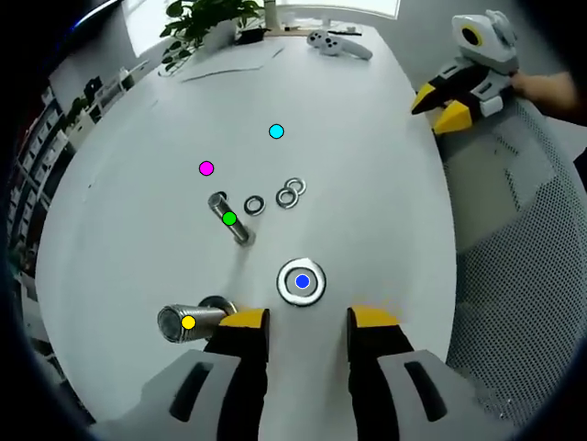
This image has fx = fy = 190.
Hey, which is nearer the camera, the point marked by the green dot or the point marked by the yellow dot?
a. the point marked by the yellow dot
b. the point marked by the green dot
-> a
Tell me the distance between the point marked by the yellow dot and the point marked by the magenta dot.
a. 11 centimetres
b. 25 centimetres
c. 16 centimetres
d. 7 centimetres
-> c
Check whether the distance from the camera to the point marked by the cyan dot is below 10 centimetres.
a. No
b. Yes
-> a
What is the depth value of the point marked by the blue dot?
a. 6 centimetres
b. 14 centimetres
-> b
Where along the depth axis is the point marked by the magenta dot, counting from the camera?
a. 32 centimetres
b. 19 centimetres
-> b
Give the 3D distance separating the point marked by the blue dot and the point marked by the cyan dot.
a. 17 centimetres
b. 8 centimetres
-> a
